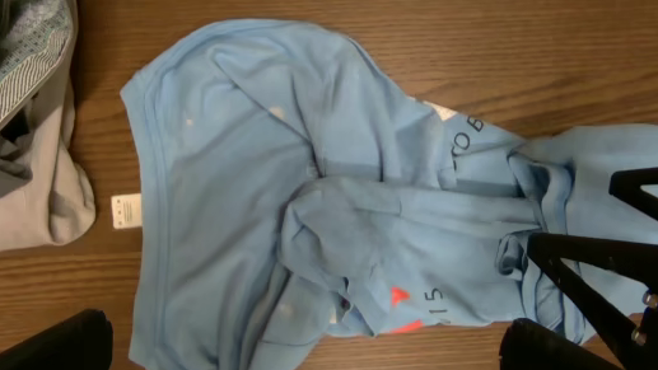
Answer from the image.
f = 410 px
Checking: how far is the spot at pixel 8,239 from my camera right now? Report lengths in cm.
It's about 28.3 centimetres away.

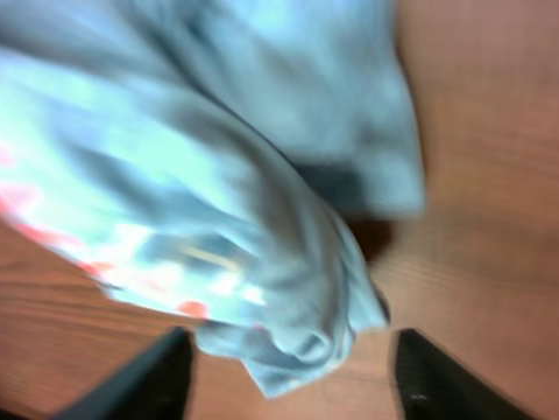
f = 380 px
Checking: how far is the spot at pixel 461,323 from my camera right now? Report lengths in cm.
It's about 20.4 centimetres away.

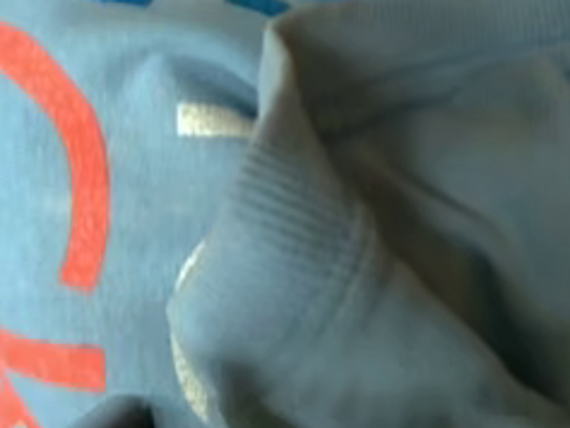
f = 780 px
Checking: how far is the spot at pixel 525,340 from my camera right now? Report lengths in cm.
It's about 12.0 centimetres away.

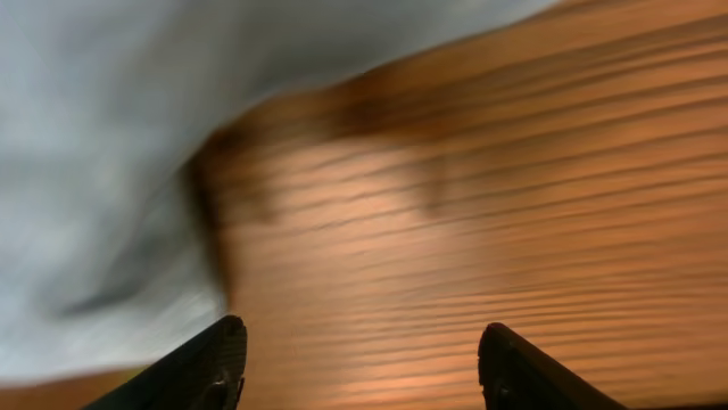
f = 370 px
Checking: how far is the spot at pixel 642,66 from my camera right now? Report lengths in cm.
It's about 9.6 centimetres away.

